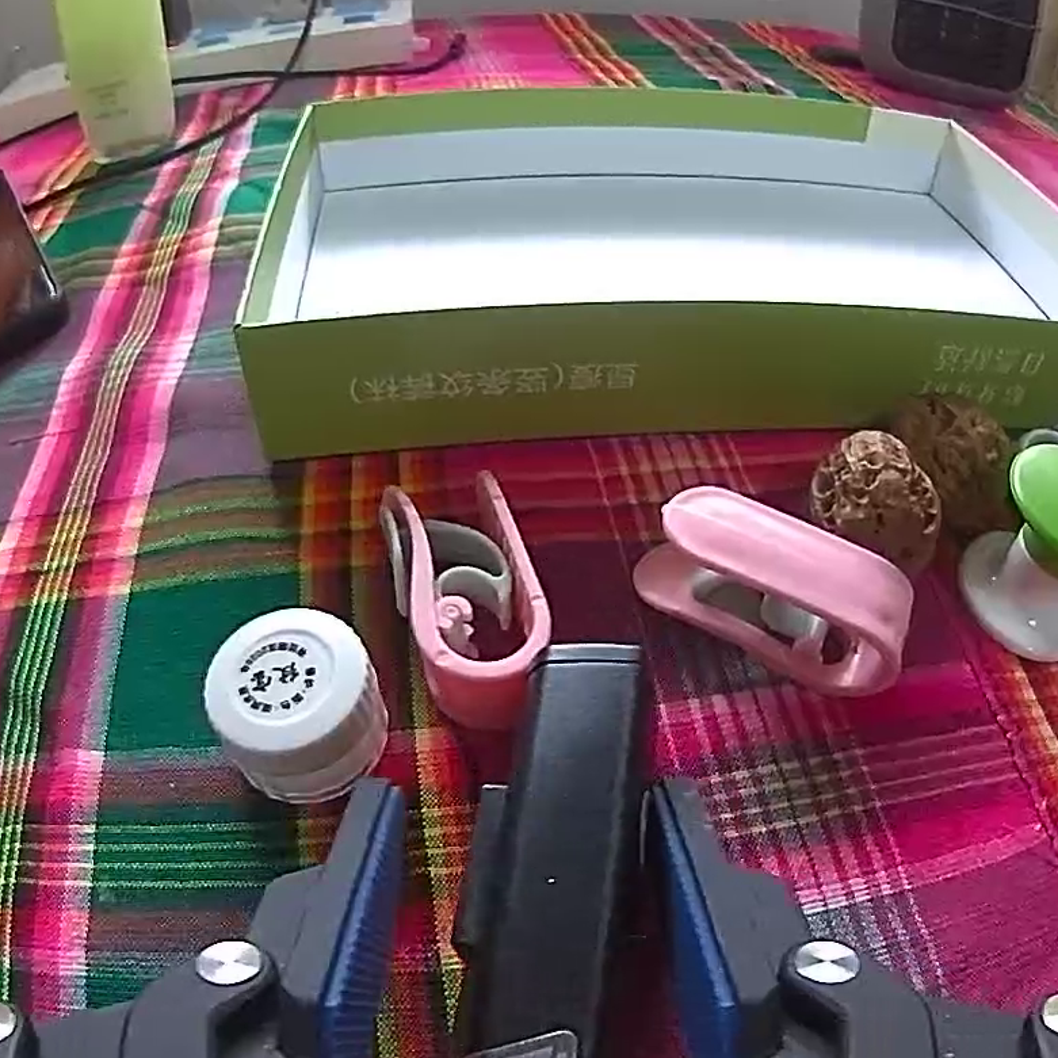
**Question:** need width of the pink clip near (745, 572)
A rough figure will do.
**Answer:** approx. 25 millimetres

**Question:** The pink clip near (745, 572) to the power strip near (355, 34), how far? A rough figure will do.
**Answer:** approx. 398 millimetres

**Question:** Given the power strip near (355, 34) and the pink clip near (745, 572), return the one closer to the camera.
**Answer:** the pink clip

